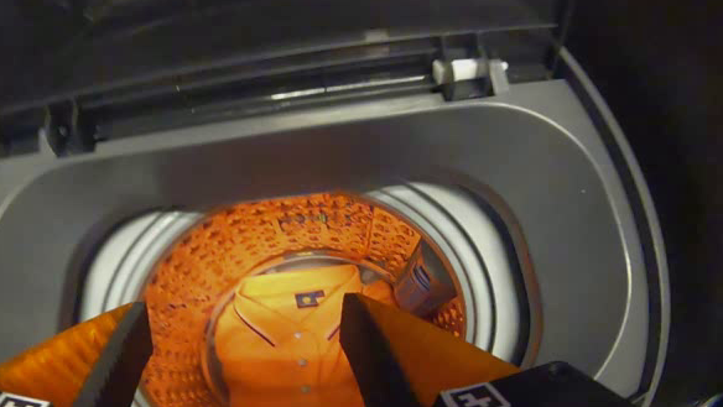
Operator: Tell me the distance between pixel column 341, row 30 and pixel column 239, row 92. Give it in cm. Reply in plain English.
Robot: Going straight from pixel column 341, row 30 to pixel column 239, row 92 covers 7.1 cm.
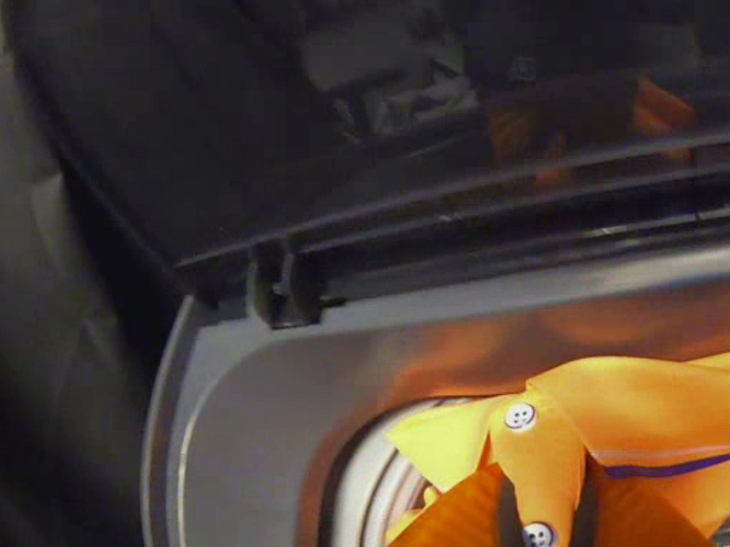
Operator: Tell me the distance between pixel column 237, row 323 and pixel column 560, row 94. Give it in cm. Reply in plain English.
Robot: Going straight from pixel column 237, row 323 to pixel column 560, row 94 covers 17.6 cm.
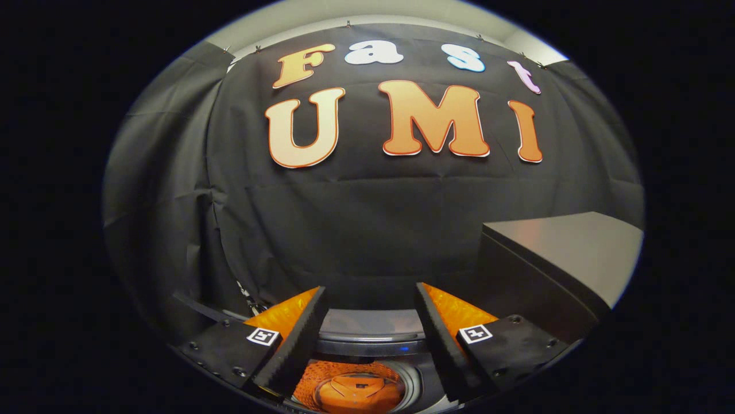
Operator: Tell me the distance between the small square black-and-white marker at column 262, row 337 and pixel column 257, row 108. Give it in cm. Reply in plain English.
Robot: Going straight from the small square black-and-white marker at column 262, row 337 to pixel column 257, row 108 covers 90.1 cm.
